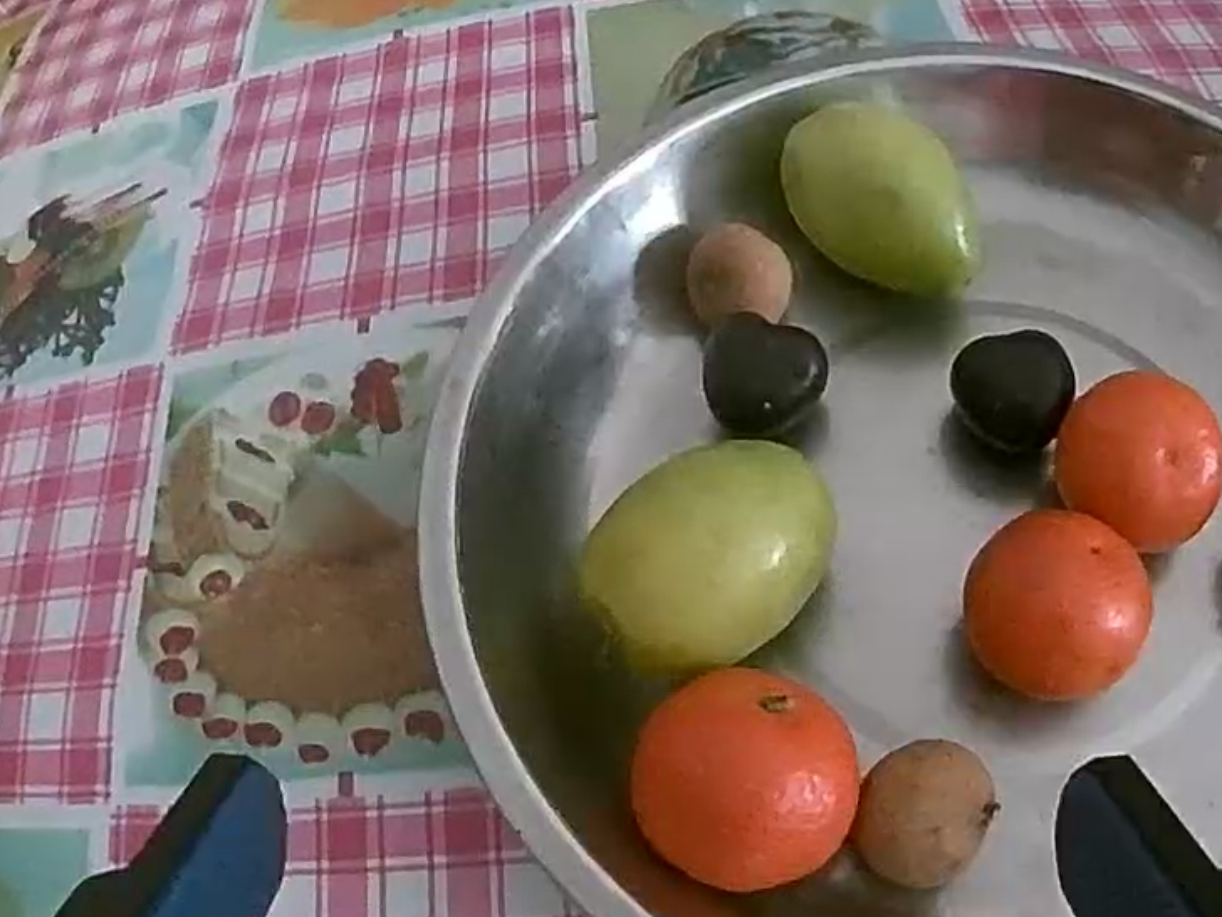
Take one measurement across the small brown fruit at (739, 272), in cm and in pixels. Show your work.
Real size ≈ 2.4 cm
Edge pixels: (685, 277), (792, 268)
Size in pixels = √((792 - 685)² + (277 - 268)²) = 107 px
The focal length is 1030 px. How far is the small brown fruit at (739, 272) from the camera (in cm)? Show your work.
Distance from the camera = focal length × real size / size in pixels = 1030 × 2.4 / 107 = 23.1 cm
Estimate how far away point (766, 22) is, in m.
0.293
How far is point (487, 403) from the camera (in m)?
0.203
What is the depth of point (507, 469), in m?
0.203
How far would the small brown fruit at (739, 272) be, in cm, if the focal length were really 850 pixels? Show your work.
Distance from the camera = focal length × real size / size in pixels = 850 × 2.4 / 107 = 19.1 cm
